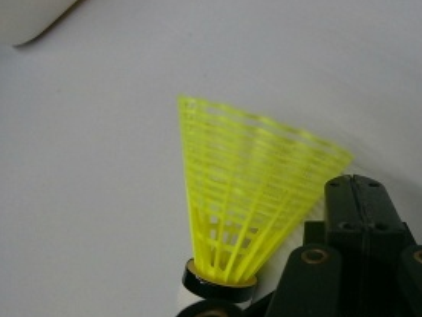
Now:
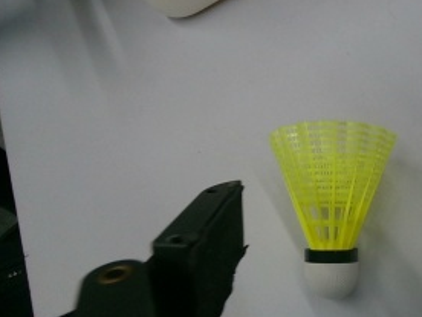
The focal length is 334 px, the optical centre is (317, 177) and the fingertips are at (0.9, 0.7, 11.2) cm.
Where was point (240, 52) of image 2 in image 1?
[86, 64]
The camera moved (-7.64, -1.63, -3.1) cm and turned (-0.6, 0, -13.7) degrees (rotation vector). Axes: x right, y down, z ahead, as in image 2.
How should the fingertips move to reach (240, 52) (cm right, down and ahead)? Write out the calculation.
Match in image 1: (86, 64)
Lens distortion: small
Without the rotation = (86, 64) rotated by (0.6, 0, 13.7) degrees = (119, 8)
Disparity in x = 119 - 240 = -121 px
Pixels from centre = 119 - 317 = -198 px
Depth = (focal length * move right - pixels from centre * move ahead) / disparity = (334 * (-7.64) - (-198) * (-3.1)) / (-121) = (-2551.76 - 613.8) / (-121) = -3165.56 / (-121) = 26.2 cm
Right of the camera = (x - centre x) * depth / focal length = (240 - 317) * 26.2 / 334 = -6.0 cm
Down from the camera = (y - centre y) * depth / focal length = (52 - 177) * 26.2 / 334 = -9.8 cm
Offset = (right, down, depth) - fingertips = (-6.0, -9.8, 26.2) - (0.9, 0.7, 11.2) = (-6.9, -10.5, 15.0) cm
Between the fingers? no
